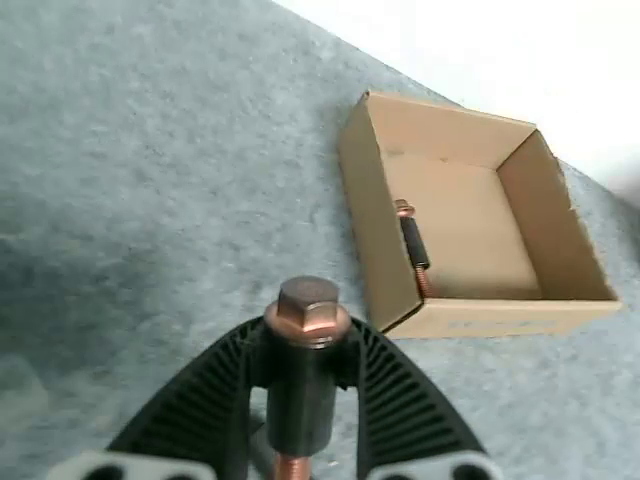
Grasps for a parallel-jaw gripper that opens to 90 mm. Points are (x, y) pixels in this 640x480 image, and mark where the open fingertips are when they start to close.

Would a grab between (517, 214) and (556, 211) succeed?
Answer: Yes

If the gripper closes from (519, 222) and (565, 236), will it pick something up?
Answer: Yes

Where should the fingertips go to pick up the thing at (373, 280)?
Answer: [[501, 284], [536, 366]]

